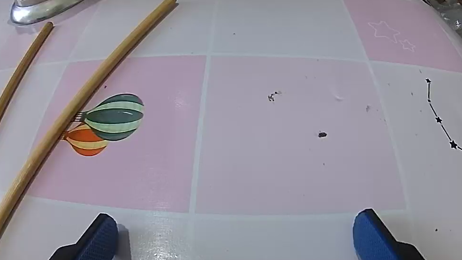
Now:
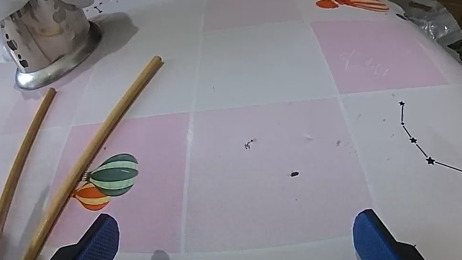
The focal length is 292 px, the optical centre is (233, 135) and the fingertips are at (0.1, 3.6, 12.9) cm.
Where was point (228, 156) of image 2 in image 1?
[249, 106]
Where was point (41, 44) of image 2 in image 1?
out of view
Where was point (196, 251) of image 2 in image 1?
[208, 212]
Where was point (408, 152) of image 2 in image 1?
[434, 131]
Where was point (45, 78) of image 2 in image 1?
[43, 13]
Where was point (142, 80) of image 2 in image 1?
[153, 19]
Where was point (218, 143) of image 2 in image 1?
[238, 92]
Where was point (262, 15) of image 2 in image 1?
out of view
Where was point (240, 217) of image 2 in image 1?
[261, 175]
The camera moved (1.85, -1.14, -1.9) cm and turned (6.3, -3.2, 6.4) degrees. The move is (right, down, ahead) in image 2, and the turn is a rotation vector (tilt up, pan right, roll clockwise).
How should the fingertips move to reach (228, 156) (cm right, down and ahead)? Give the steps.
Match in image 1: (249, 106)
Lens distortion: small
Corrected for the turn = (249, 106) rotated by (-6.3, 3.2, -6.4) degrees = (264, 136)
Parallax in x = 264 - 228 = 36 px
Pixels from centre = 264 - 233 = 31 px
Depth = (focal length * move right - pixels from centre * move ahead) / parallax = (292 * 1.85 - 31 * (-1.9)) / 36 = (540.2 - (-58.9)) / 36 = 599.1 / 36 = 16.6 cm
Right of the camera = (x - centre x) * depth / focal length = (228 - 233) * 16.6 / 292 = -0.3 cm
Down from the camera = (y - centre y) * depth / focal length = (156 - 135) * 16.6 / 292 = 1.2 cm
From the fingertips = (right, down, depth) - fingertips = (-0.3, 1.2, 16.6) - (0.1, 3.6, 12.9) = (-0.4, -2.4, 3.7) cm
Would the fingertips close on that exact spot? no
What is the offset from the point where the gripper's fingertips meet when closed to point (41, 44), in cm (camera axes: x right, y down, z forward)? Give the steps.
Match in image 1: out of view, so can't triangulate
Estimated depth ~ 23.0 cm
Right of the camera ~ -18.7 cm
Down from the camera ~ -8.9 cm
From the fingertips = (right, down, depth) - fingertips = (-18.7, -8.9, 23.0) - (0.1, 3.6, 12.9) = (-18.8, -12.5, 10.1) cm
Would the fingertips close on that exact spot? no
